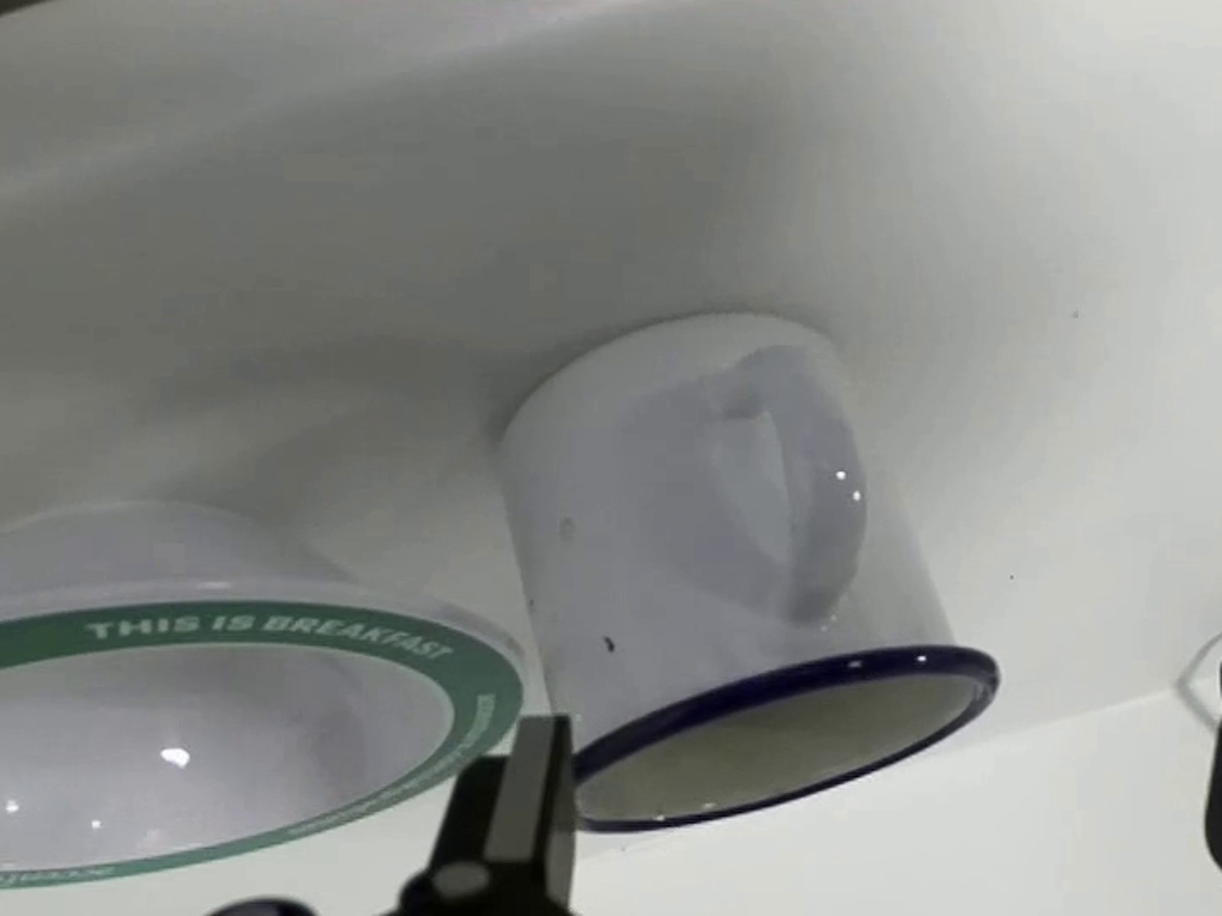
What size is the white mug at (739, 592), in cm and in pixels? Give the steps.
Physical size: about 10.7 cm
Edges: (651, 327), (806, 792)
Size in pixels = sqrt((806 - 651)^2 + (792 - 327)^2) = 490 px
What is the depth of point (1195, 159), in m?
0.223
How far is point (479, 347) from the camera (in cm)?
21.8
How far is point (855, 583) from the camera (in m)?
0.195
